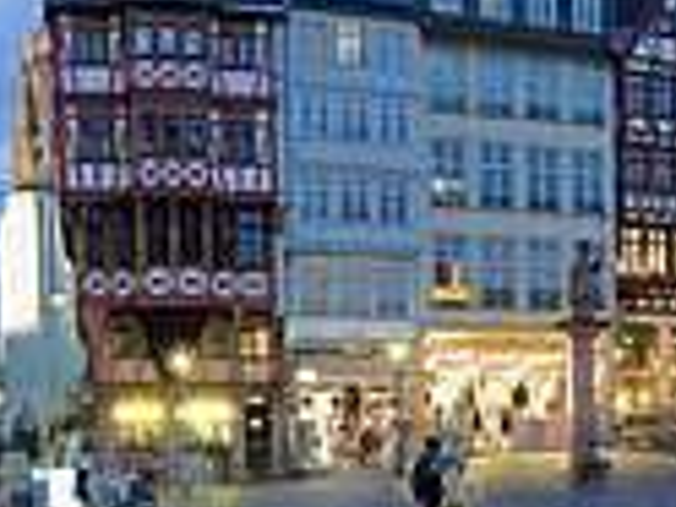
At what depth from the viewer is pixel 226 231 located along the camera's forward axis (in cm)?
5189

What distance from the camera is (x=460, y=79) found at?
192ft

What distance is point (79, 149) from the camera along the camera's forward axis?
5084 cm

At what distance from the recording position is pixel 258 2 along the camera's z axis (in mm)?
52337

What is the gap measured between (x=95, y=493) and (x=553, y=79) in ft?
106

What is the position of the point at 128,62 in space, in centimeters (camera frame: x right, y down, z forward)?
(-540, -498, 5105)

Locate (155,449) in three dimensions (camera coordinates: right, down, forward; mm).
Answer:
(-4552, 4954, 49728)

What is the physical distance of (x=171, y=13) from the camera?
51.2 metres

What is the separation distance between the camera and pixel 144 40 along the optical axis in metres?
51.1

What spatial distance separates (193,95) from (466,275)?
11425mm

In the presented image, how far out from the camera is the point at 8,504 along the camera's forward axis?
31041 mm

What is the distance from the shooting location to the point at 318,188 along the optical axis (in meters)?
55.3

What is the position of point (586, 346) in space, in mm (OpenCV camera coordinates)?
(5104, 1891, 39491)

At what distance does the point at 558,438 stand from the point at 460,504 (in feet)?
114

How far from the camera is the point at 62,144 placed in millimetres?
50993

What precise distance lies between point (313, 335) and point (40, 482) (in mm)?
24702

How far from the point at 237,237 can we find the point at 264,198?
4.08ft

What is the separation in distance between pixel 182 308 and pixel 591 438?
14786mm
